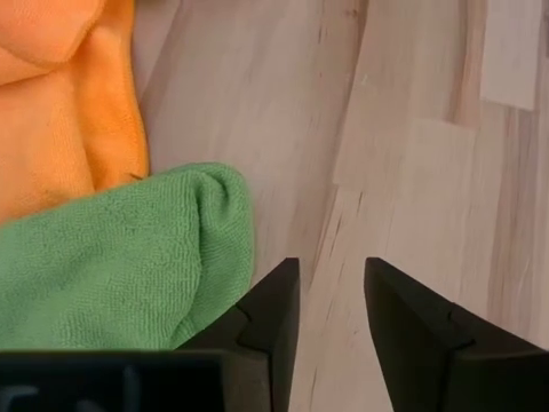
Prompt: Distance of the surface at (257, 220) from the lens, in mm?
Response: approximately 237 mm

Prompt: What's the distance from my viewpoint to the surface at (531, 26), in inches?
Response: approximately 10.9 in

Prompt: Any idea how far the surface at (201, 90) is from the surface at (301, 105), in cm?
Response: approximately 7.0 cm

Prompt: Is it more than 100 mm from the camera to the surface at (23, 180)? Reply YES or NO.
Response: YES

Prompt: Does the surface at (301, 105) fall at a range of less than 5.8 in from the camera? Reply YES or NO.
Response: NO

